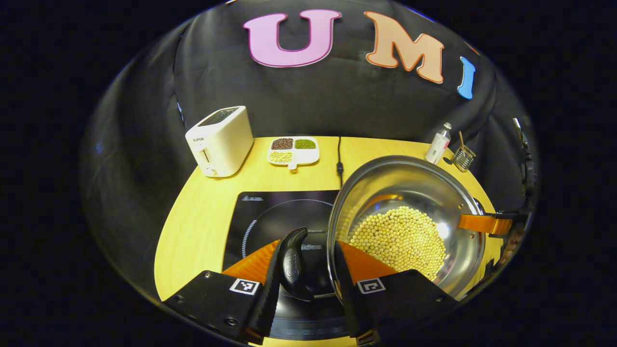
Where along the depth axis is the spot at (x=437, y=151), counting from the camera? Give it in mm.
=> It's about 388mm away.
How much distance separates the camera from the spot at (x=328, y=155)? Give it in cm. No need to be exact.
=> Around 46cm.
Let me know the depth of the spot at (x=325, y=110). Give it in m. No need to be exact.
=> 0.48m.
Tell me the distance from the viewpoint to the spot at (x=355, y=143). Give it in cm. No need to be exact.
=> Roughly 52cm.
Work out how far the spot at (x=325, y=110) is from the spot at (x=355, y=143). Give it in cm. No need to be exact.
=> That's roughly 17cm.
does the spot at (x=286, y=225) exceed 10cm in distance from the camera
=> Yes
